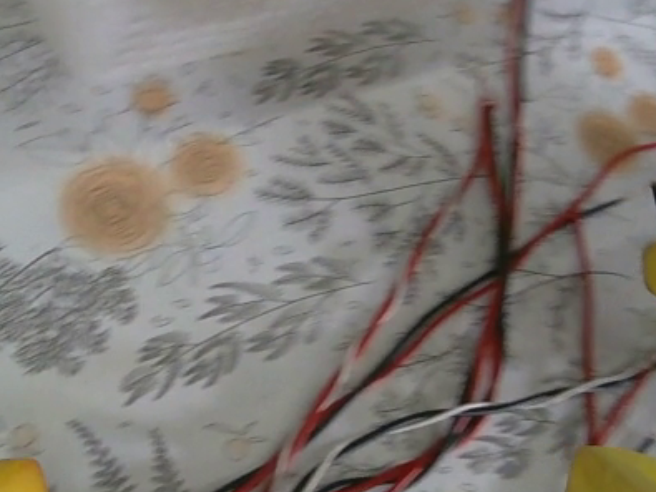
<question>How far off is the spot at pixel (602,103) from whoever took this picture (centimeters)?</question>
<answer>Depth: 36.6 cm.</answer>
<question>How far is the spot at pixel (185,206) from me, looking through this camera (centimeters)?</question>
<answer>That's 26.1 cm.</answer>
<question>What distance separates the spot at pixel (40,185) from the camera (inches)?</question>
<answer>9.6 in, roughly.</answer>
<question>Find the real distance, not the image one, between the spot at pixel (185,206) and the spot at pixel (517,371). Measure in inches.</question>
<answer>About 6.2 in, straight-line.</answer>
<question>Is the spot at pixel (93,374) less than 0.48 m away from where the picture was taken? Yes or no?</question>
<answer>yes</answer>
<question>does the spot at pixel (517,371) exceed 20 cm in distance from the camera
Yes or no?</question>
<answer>yes</answer>
